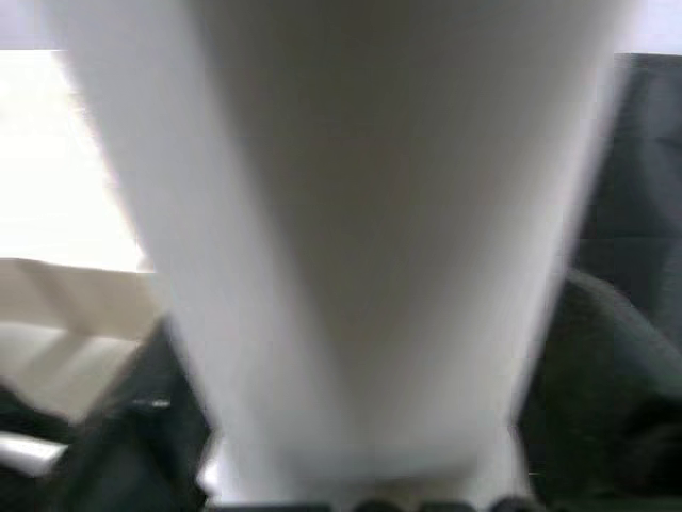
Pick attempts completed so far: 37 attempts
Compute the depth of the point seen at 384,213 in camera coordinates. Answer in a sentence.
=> The point seen at 384,213 has a depth from the camera of 0.047 meters.
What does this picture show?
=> It shows a blurry close-up of a pale grey, tapering object in front of dark material and a bright area on the left.
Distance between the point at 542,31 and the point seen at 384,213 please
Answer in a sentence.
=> The 3D distance between the point at 542,31 and the point seen at 384,213 comes to 0.023 meters.
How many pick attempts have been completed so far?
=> 37 attempts
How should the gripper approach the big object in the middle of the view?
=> Slowly and gently, since it's very close.
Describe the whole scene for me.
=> A large, blurry pale grey object that narrows toward the bottom fills the middle of the view. Dark material is visible on both sides of it, with a very bright white area and a beige surface on the left. The picture is too blurred to make out much detail.
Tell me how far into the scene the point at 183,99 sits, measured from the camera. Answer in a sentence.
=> The scene depth at the point at 183,99 is 0.041 meters.
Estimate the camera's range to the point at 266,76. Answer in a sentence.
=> From the lens, the point at 266,76 is about 0.039 meters away.
